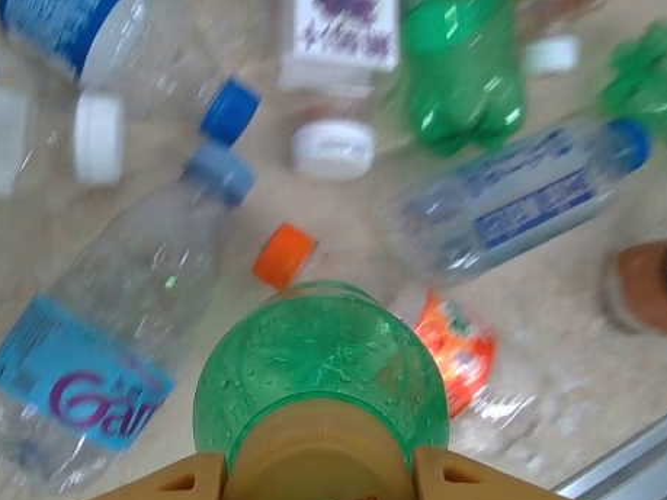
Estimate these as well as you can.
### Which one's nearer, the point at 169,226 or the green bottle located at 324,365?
the green bottle located at 324,365

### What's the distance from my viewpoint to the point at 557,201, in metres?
0.284 metres

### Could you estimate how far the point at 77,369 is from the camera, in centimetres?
21.4 centimetres

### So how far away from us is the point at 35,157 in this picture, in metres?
0.271 metres

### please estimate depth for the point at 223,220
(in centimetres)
26.2 centimetres

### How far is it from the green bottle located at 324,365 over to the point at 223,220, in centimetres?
16.4 centimetres

